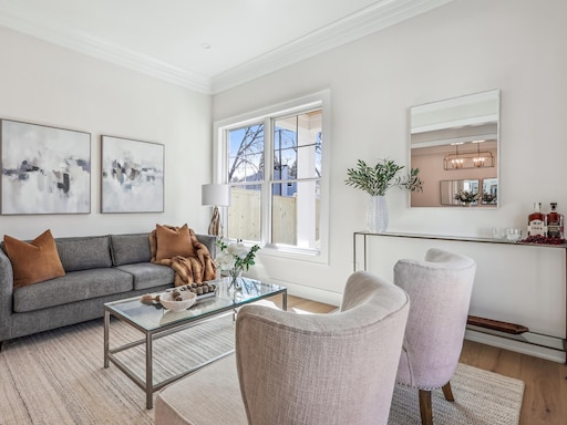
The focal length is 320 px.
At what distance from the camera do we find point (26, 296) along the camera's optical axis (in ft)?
7.44

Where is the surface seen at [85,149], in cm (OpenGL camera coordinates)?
(-225, 71, -350)

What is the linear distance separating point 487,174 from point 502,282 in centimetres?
86

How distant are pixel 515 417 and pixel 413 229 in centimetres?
159

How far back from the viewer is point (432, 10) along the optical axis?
9.91ft

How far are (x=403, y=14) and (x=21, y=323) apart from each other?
4179 mm

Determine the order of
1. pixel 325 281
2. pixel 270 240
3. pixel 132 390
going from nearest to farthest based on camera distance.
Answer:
pixel 132 390
pixel 325 281
pixel 270 240

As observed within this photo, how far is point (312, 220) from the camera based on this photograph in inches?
160

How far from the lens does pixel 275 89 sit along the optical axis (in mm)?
4158

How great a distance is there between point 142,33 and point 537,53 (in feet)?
11.8

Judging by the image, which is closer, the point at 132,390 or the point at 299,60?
the point at 132,390

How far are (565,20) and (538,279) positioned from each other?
6.05 ft

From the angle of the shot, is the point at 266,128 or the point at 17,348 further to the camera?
the point at 266,128

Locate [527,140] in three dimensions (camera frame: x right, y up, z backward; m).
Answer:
(1.80, 0.54, -2.59)

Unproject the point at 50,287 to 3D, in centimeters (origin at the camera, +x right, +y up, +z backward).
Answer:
(-186, -60, -242)

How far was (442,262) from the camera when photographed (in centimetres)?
163

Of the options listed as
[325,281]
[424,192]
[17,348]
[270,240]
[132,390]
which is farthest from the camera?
[270,240]

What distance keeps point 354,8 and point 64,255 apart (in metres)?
3.68

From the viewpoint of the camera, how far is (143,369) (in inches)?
80.9

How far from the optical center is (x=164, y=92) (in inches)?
169

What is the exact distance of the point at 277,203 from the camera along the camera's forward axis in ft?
14.2

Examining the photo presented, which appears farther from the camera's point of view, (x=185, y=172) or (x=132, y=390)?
(x=185, y=172)

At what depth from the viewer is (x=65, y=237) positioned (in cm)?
329
